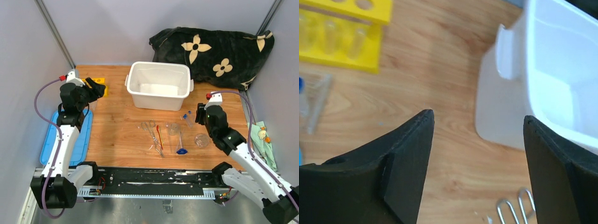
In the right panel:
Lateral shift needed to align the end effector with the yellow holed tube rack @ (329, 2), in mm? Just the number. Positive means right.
-184
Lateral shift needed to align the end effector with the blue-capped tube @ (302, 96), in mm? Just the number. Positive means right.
-236
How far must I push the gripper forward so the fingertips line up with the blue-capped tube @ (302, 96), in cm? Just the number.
11
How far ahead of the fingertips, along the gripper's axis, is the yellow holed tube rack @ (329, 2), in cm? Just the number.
18
